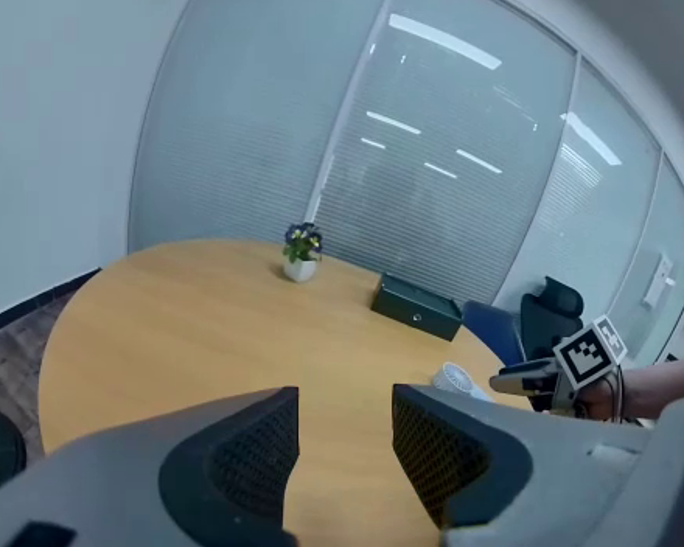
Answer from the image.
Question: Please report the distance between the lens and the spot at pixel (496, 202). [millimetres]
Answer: 1025 mm

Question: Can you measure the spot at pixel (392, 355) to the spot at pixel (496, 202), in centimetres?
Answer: 102.2 cm

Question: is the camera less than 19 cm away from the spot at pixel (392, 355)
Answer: No

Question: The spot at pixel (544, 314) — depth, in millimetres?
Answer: 1047 mm

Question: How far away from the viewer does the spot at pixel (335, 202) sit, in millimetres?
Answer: 1078 mm

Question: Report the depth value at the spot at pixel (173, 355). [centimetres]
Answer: 28.2 cm

